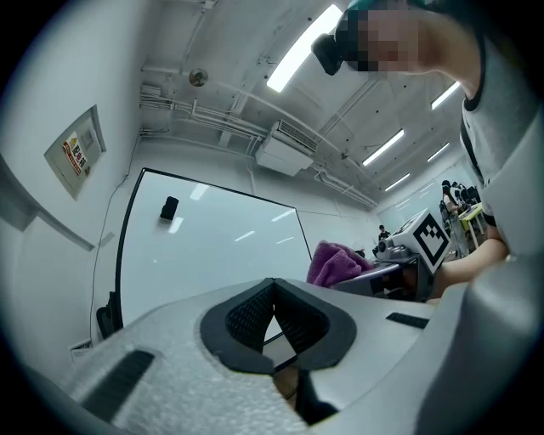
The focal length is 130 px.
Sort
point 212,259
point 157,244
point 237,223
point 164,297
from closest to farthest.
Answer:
point 164,297 < point 157,244 < point 212,259 < point 237,223

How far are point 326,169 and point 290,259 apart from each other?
273.8 centimetres

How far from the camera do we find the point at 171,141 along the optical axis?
60.51 inches

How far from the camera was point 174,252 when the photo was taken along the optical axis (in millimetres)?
451

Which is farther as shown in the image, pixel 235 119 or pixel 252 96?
pixel 235 119

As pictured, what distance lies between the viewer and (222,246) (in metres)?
0.608

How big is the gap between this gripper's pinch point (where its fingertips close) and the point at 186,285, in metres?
0.513

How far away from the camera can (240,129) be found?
174.6 centimetres

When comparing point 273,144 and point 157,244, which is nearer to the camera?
point 157,244

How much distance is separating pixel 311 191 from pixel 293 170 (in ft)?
2.873

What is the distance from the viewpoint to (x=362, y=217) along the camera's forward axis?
4.140 m

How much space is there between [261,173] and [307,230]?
133.8 cm

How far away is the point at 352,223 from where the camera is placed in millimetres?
3420

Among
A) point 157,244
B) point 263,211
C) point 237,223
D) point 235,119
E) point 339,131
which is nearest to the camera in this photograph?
point 157,244

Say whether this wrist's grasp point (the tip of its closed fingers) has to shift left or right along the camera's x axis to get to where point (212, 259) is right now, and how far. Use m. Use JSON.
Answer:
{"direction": "left", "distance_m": 0.269}

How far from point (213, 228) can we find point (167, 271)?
0.291 metres

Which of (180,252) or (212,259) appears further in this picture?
(212,259)

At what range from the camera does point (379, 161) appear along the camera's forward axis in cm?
340.0

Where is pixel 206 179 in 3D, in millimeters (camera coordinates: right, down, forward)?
(-850, -490, 1634)

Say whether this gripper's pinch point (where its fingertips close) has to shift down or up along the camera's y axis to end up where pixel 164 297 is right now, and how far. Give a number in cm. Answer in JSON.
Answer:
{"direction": "down", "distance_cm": 25.2}

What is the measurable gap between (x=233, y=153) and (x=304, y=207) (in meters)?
1.698

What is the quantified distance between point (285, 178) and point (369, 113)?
2526 mm

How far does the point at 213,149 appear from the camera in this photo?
1.934 m

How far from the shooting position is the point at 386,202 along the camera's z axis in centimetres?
434.5

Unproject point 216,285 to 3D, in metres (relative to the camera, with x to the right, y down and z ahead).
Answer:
(-0.231, 0.307, 0.502)

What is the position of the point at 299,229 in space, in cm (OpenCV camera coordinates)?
(27.2, 12.9, 112.0)

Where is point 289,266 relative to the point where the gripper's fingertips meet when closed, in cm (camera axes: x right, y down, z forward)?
(13.1, 29.6, 72.7)
